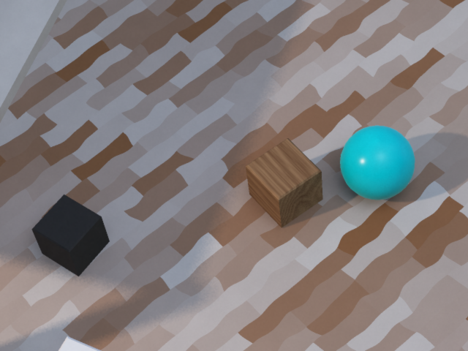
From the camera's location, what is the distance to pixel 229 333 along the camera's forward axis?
27.36 inches

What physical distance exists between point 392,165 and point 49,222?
0.211m

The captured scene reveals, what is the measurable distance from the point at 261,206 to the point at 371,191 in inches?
2.87

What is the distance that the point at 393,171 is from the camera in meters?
0.706

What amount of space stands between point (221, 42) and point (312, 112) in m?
0.091

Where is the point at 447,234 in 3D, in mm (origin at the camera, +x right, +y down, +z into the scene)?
(131, 36, 721)

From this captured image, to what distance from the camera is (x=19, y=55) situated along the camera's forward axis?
2.702 ft

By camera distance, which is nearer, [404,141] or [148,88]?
[404,141]

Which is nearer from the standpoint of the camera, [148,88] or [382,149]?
[382,149]

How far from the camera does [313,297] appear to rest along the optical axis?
70.4cm

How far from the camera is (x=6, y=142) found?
79.3 centimetres

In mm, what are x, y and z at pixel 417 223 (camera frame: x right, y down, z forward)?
(114, 30, 727)

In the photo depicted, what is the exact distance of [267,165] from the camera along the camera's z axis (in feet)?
2.367

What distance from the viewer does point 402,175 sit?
711 mm

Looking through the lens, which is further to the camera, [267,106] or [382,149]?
[267,106]

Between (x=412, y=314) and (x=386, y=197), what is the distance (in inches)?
2.98

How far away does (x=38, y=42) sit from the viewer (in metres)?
0.834
